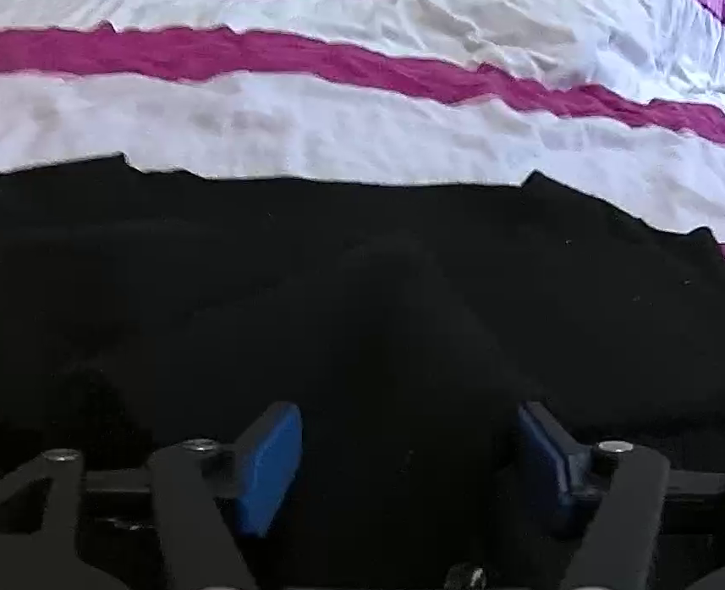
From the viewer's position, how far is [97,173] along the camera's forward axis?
330 millimetres

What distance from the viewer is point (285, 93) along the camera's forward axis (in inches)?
18.18

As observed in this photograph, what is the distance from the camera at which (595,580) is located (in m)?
0.064

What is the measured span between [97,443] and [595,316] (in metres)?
0.234

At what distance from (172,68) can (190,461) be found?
49.0 centimetres

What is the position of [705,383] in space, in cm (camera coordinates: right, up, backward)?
(15.7, -4.2, -25.8)

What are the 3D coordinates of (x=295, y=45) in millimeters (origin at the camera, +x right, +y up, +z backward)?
(-71, 254, -612)

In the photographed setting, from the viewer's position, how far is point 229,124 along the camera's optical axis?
16.21 inches

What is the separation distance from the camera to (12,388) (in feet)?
0.592

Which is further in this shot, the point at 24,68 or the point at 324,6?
the point at 324,6

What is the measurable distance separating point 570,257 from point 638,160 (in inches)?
8.23

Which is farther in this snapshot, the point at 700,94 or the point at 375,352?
the point at 700,94

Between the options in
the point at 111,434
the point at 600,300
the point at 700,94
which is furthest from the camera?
the point at 700,94

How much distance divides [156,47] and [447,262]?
0.409 metres

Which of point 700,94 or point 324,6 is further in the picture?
point 700,94

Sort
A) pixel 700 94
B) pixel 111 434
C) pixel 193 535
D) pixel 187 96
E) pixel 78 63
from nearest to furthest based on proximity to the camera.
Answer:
pixel 193 535, pixel 111 434, pixel 187 96, pixel 78 63, pixel 700 94

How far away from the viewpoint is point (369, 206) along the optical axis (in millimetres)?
355

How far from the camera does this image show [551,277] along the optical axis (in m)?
0.322

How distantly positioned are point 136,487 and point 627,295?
11.35 inches

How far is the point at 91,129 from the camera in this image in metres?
0.379

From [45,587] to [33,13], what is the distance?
2.662 ft

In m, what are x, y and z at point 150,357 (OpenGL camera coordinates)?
(-0.062, -0.018, -0.176)

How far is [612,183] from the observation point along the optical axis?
451 millimetres
